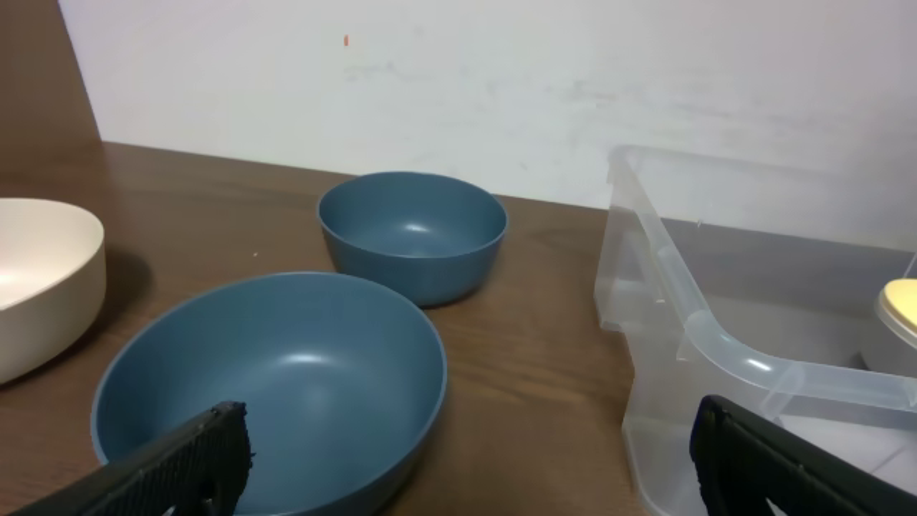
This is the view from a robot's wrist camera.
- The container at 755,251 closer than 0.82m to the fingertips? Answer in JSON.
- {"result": true}
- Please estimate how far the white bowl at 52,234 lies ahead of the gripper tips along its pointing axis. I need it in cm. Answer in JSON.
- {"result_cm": 24.8}
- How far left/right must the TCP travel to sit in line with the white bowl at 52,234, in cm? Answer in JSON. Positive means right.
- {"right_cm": -30.8}
